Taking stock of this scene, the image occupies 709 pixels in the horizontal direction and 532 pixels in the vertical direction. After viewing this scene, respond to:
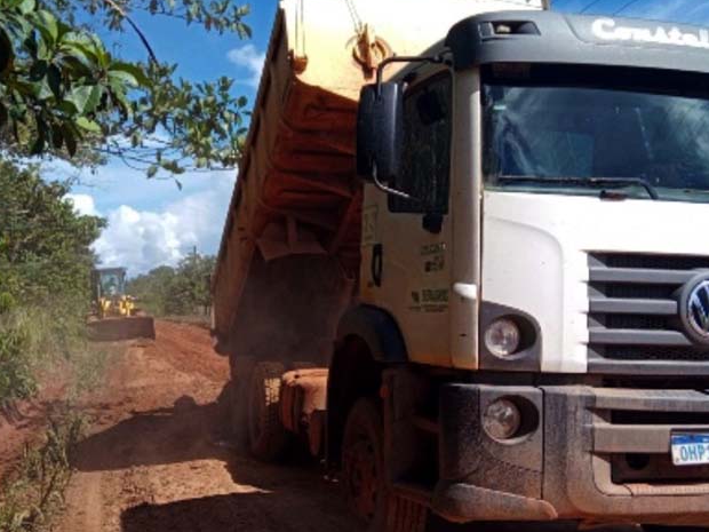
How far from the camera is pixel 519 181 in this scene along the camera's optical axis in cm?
423

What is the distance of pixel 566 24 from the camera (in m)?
4.31

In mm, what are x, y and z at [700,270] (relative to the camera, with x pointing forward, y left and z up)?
(4169, -1590, -22)

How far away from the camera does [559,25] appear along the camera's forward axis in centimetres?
430

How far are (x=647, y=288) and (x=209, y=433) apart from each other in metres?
6.32

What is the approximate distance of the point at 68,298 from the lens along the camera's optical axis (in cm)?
2033

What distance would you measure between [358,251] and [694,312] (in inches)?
136

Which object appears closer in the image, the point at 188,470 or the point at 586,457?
the point at 586,457

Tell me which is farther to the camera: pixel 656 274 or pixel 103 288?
pixel 103 288

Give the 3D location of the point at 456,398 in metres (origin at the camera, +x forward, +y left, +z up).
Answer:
(4.07, -0.47, -0.61)

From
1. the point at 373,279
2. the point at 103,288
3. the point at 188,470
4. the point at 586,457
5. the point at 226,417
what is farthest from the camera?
the point at 103,288

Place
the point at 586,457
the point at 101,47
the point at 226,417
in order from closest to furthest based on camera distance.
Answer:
the point at 101,47
the point at 586,457
the point at 226,417

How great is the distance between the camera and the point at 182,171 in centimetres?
851

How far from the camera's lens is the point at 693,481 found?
13.8 feet

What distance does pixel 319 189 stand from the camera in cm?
679

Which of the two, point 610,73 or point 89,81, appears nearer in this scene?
point 89,81

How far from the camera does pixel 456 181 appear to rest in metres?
4.30

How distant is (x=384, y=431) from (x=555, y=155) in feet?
5.50

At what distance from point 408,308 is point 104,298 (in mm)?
33678

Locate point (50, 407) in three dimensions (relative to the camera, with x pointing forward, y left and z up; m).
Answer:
(12.09, 4.24, -1.98)

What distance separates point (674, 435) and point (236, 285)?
5472mm

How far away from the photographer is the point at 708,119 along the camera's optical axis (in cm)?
453

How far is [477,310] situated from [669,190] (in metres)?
1.12
